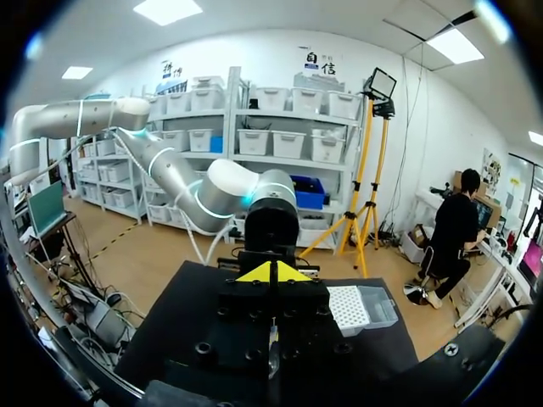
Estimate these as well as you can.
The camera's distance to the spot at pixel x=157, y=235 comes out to 1.80m.
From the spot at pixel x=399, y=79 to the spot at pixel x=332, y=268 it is 2.48m.
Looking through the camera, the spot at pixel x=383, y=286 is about 0.46m away.
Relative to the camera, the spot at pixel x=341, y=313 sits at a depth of 0.32m.
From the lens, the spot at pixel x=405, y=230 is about 2.10m away.
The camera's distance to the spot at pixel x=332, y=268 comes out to 1.65m.
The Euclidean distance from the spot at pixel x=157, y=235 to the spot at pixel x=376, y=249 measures 2.71m.
